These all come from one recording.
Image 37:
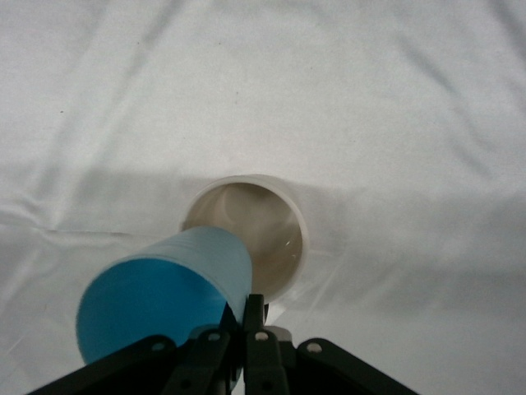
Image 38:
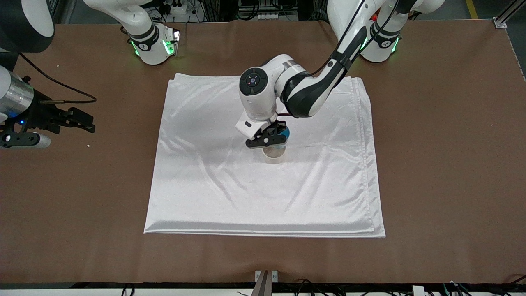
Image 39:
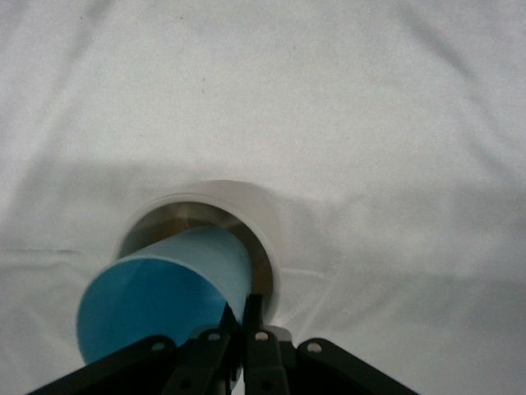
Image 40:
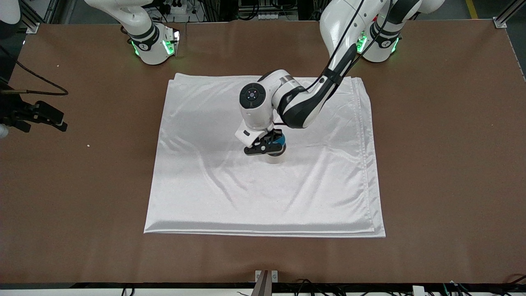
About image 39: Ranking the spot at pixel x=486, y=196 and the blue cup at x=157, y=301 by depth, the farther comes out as the spot at pixel x=486, y=196.
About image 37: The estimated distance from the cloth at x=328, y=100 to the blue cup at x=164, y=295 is 20.9 cm.
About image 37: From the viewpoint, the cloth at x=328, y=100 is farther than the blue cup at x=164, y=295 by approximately 8.1 cm.
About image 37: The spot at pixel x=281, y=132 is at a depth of 29.2 cm.
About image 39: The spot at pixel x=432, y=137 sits 22.7 cm from the camera.
